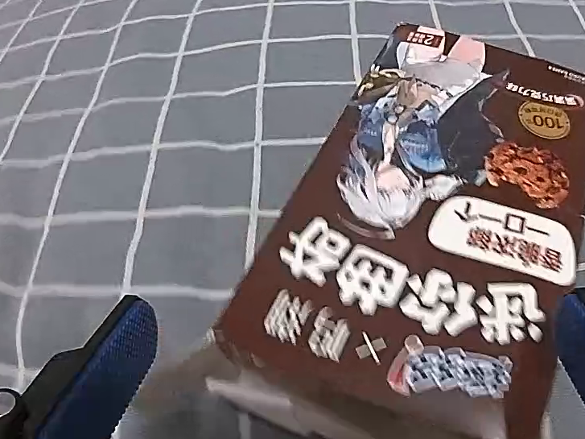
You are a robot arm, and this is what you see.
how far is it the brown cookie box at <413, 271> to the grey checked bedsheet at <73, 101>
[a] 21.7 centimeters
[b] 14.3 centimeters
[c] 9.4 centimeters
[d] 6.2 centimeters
[a] 21.7 centimeters
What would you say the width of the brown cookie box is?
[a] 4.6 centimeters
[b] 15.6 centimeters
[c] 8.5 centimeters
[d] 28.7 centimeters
[c] 8.5 centimeters
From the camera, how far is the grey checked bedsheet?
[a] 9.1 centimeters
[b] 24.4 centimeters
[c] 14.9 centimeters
[b] 24.4 centimeters
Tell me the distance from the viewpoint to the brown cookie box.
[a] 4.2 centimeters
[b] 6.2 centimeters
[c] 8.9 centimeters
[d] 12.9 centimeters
[d] 12.9 centimeters
